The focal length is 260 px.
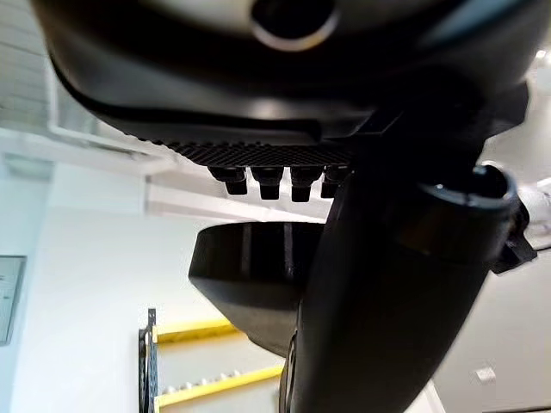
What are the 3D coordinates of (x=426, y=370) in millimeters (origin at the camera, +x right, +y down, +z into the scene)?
(35, 39, 67)

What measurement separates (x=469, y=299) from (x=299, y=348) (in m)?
0.05

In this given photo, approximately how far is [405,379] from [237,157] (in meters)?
0.08

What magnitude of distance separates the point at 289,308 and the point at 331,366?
2.7 cm

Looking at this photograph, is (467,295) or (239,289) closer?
(467,295)

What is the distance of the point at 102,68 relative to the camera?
48 mm

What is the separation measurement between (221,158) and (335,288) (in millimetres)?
50

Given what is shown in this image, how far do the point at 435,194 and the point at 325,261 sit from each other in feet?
0.10

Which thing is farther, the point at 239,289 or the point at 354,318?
the point at 239,289

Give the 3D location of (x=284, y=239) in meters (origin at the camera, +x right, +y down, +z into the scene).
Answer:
(-0.001, 0.008, 0.091)

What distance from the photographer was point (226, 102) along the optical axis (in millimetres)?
51

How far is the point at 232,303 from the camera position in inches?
3.99

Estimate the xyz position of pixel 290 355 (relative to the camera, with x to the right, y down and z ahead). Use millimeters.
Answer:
(1, 51, 97)

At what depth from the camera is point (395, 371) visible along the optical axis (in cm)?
6.7

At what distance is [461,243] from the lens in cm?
5.3

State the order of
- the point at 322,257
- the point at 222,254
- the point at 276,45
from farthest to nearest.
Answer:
the point at 222,254
the point at 322,257
the point at 276,45

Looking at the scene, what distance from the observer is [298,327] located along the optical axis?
8.4cm

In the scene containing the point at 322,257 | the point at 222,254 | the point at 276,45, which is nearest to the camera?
the point at 276,45

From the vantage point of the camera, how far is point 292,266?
87 millimetres

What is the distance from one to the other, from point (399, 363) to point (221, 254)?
0.07 m

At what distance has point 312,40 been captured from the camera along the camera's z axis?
0.147 ft

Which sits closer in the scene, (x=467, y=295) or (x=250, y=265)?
(x=467, y=295)

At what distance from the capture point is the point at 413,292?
2.30 inches
